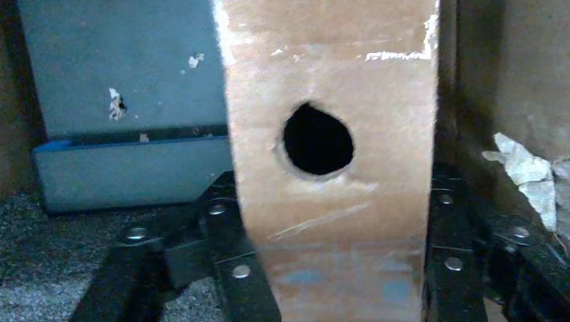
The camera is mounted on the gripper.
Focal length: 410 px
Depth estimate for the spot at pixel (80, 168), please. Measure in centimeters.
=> 25.0 cm.
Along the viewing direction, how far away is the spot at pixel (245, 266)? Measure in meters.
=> 0.093 m.
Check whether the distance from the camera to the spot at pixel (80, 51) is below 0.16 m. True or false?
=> False.
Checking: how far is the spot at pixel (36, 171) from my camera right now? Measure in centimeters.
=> 25.0 cm.
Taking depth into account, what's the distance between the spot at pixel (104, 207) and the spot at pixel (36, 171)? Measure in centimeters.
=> 4.3 cm.
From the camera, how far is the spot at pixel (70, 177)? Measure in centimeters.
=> 25.0 cm.
